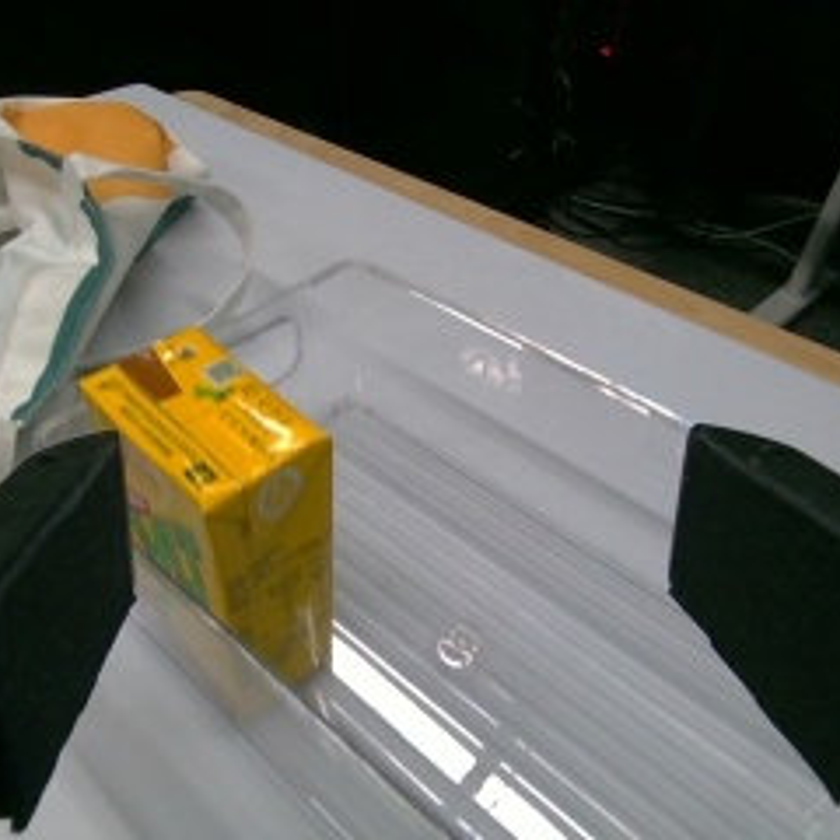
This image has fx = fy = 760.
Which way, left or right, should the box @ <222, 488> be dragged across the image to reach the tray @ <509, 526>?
right
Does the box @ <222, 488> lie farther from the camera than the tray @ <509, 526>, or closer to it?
closer
